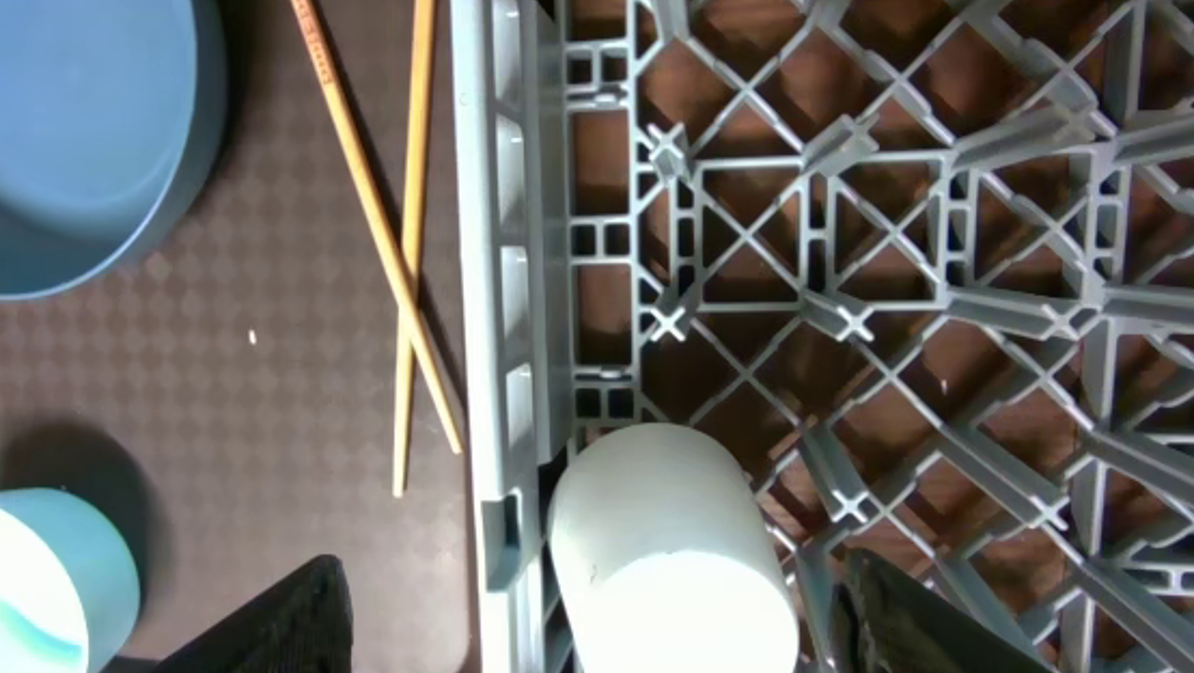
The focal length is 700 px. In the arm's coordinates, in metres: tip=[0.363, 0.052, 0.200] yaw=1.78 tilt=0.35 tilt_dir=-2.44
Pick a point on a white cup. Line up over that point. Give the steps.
White cup: pixel (664, 561)
Spot straight below the gripper: (664, 385)
Gap right in the image ≈ 0.008 m
Gap up in the image ≈ -0.027 m
Image right, in the arm's axes = (cos(yaw), sin(yaw)) = (cos(1.78), sin(1.78)) = (-0.208, 0.978)
Image up, in the arm's axes = (-sin(yaw), cos(yaw)) = (-0.978, -0.208)
Move = gap right · image right + gap up · image up = 0.008 · (-0.208, 0.978) + (-0.027) · (-0.978, -0.208) = (0.025, 0.013) m
Target = tip + move = (0.363, 0.052) + (0.025, 0.013) = (0.388, 0.065) m
Length of the move = √(0.025² + 0.013²) = 0.028 m
Lined up before moving (within 0.02 m)? 0.028 ≥ 0.02, so no
